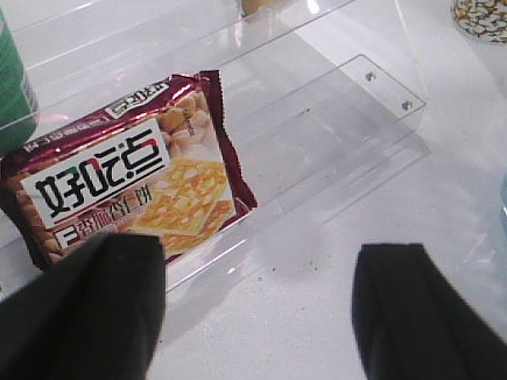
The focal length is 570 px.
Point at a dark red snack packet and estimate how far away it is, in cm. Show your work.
Location: (146, 166)
Opposite edges: (23, 236), (228, 138)
Span in pixels = √((228 − 23)² + (236 − 138)²) = 227 px
Physical span ≈ 13.6 cm
Depth = focal length × physical span / span in pixels = 570 × 13.6 / 227 = 34.1 cm
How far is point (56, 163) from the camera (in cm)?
30.7
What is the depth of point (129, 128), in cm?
32.4
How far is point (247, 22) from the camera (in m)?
0.393
